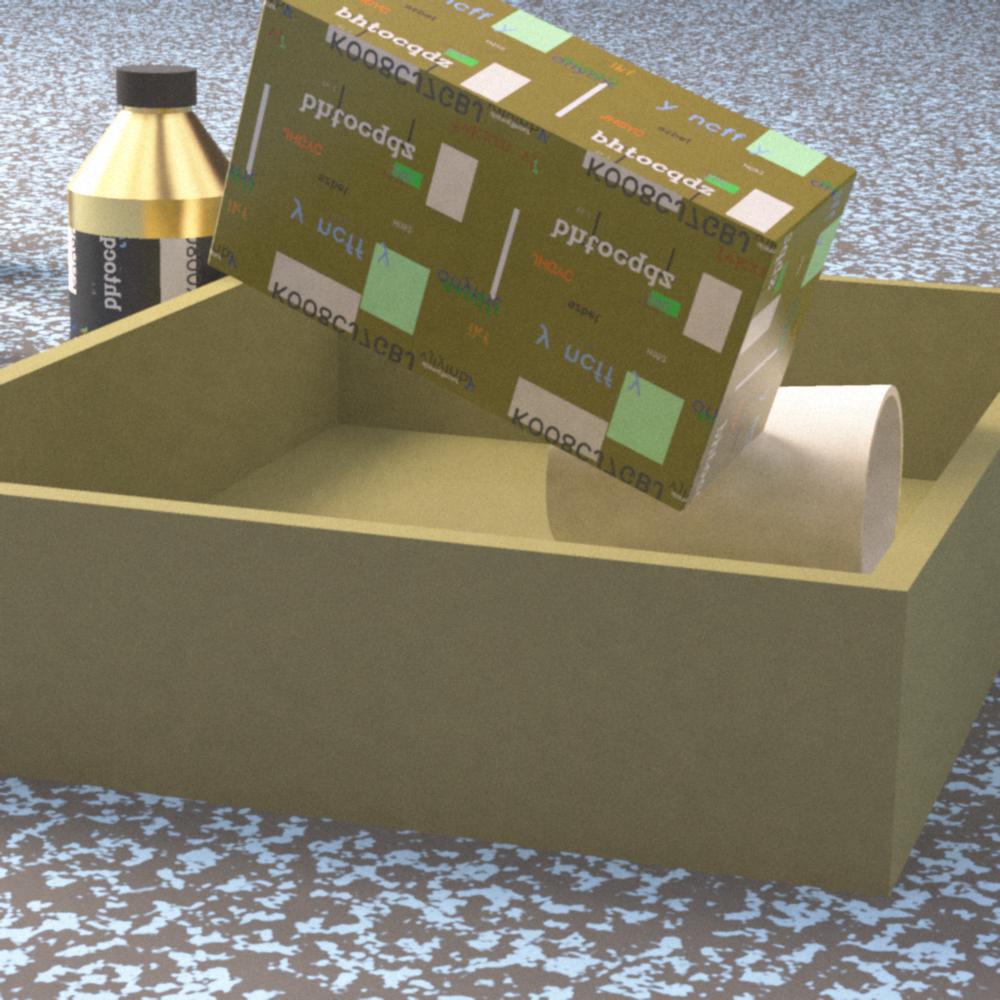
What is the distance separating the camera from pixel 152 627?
0.69 metres

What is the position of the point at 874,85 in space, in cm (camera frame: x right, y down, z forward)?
(31.9, -35.3, 235.9)

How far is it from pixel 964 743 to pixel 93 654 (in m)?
0.24

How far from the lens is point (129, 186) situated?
3.315 ft

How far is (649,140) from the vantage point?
77.4 cm

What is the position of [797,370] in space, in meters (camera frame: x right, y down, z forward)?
(0.111, -0.048, 1.030)

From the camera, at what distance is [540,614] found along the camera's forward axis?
0.66 metres

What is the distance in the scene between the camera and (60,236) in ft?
5.01

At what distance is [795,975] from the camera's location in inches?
23.88

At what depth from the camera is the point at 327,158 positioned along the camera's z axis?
2.636 feet

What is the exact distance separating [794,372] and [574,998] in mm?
473

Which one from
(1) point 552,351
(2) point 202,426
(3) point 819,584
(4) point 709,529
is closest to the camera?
(3) point 819,584

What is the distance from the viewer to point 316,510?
0.96 meters

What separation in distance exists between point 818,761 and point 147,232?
44.6cm

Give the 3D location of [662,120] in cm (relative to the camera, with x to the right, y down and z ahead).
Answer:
(4.6, -10.8, 78.6)

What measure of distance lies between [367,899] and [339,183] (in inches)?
9.71

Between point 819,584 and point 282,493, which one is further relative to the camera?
point 282,493

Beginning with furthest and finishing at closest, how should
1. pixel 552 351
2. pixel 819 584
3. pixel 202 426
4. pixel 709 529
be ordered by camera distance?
1. pixel 202 426
2. pixel 709 529
3. pixel 552 351
4. pixel 819 584

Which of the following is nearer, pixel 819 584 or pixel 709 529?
pixel 819 584

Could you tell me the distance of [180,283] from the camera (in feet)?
3.34

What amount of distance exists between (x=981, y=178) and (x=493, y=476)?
89.1 centimetres

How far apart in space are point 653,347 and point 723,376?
22mm

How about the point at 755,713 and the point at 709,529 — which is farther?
the point at 709,529
